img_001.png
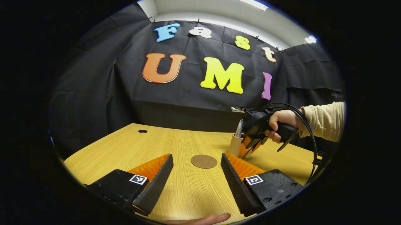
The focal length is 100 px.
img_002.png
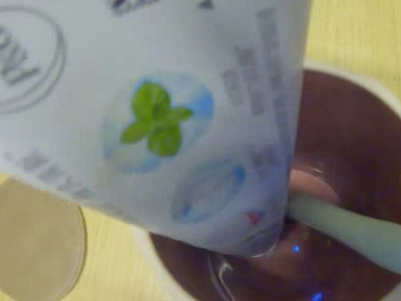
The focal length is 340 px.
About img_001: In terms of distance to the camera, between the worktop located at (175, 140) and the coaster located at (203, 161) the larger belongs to the worktop.
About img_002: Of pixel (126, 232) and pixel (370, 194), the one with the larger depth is pixel (126, 232).
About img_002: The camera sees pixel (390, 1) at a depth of nineteen centimetres.
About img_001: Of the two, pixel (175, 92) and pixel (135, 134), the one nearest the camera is pixel (135, 134).
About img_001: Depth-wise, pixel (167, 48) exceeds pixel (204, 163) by thirty centimetres.
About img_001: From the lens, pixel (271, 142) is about fifty-one centimetres away.
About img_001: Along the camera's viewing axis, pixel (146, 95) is fifty-seven centimetres out.
